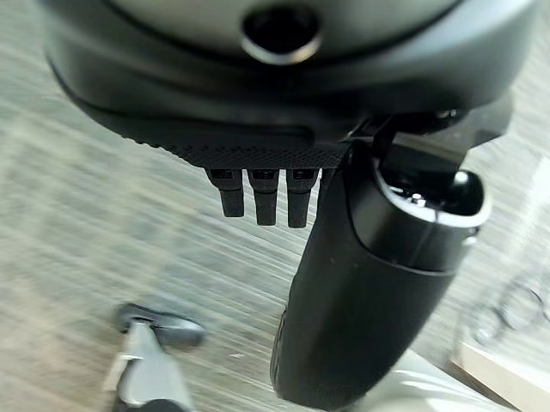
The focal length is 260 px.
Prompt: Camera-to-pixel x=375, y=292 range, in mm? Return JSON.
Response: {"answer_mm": 63}

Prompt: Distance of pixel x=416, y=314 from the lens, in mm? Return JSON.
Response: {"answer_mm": 66}

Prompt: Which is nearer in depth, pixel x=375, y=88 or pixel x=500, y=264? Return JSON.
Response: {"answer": "pixel x=375, y=88"}

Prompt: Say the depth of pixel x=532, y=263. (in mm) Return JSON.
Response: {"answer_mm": 722}

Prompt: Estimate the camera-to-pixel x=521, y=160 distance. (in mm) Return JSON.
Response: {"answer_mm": 691}

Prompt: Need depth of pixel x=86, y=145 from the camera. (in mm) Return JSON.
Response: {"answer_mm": 559}

